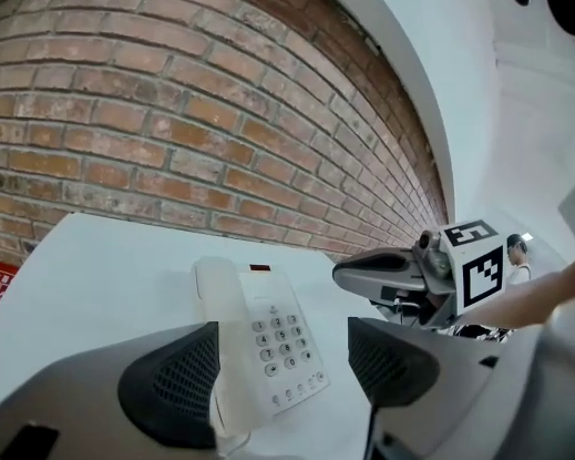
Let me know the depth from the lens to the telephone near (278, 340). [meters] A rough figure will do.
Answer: I'd say 0.19 meters.
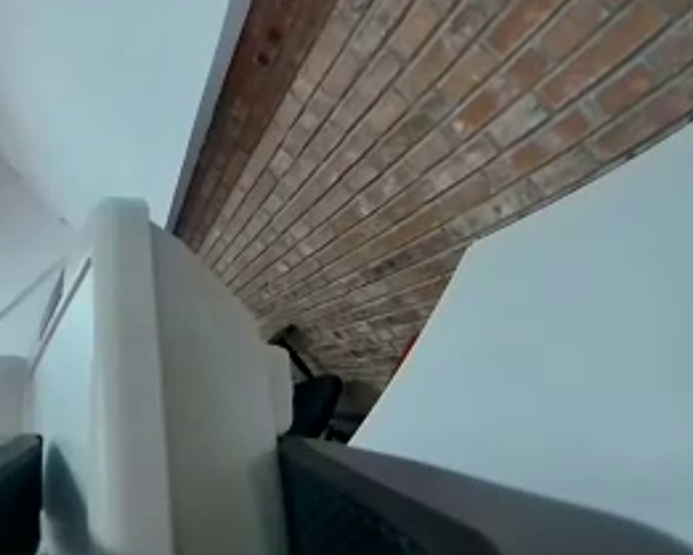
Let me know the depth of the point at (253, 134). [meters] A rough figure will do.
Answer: I'd say 1.08 meters.
